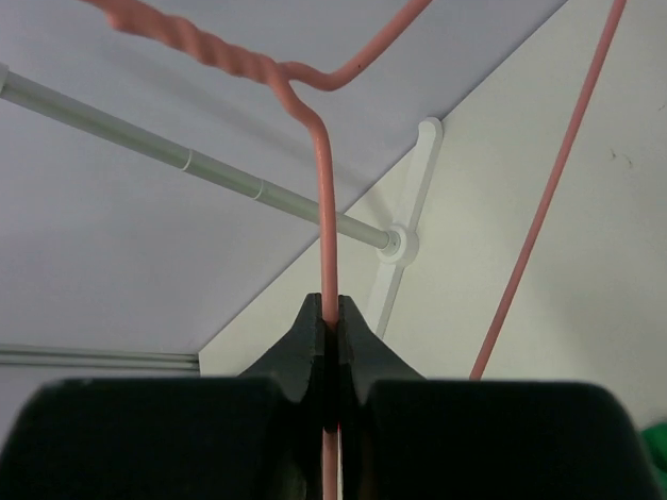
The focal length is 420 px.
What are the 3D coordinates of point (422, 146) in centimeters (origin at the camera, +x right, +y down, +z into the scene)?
(12.7, -14.7, 59.1)

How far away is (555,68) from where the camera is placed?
0.49 m

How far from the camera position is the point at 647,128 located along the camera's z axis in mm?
409

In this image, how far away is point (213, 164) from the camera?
0.39 metres

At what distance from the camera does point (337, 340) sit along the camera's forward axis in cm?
11.1

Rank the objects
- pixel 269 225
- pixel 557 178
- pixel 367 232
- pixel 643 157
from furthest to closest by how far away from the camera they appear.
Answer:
pixel 269 225
pixel 367 232
pixel 557 178
pixel 643 157

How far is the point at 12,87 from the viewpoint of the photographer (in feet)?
0.93

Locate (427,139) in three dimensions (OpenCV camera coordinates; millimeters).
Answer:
(132, -155, 587)

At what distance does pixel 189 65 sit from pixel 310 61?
13.3 centimetres

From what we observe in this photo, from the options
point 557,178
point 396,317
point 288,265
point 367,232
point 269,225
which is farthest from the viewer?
point 288,265

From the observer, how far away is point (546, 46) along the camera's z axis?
0.51 meters

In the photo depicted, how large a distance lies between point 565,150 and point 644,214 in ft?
0.35

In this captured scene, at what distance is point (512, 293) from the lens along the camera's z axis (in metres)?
0.47

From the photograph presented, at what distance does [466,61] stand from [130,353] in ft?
2.78

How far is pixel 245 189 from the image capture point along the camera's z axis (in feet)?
1.36

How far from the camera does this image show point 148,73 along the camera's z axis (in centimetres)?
43.6

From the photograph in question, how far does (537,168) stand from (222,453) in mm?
525

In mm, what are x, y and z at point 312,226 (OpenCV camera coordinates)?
(-37, -41, 724)

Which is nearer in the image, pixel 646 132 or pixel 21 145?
pixel 646 132

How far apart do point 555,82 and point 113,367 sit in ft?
3.06

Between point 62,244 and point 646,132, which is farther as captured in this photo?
point 62,244

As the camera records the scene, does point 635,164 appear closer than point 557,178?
Yes

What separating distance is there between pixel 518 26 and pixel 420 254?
315 mm
